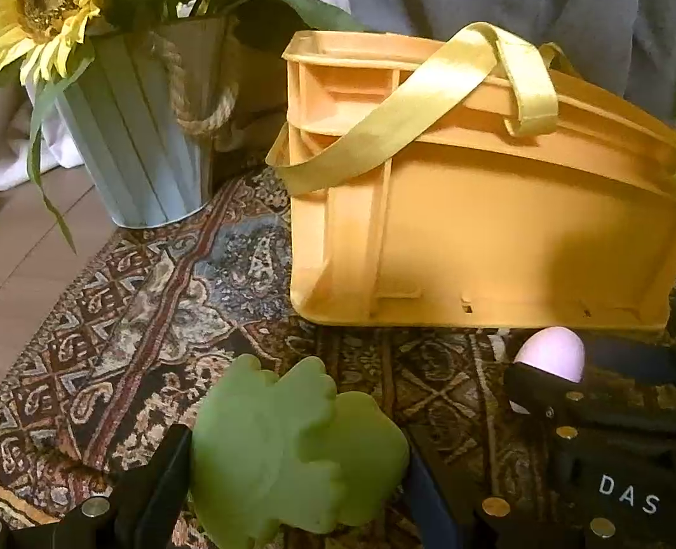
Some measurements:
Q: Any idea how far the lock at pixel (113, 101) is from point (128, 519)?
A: No lock in view, so I can't say.
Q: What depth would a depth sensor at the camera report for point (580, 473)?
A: 9.0 cm
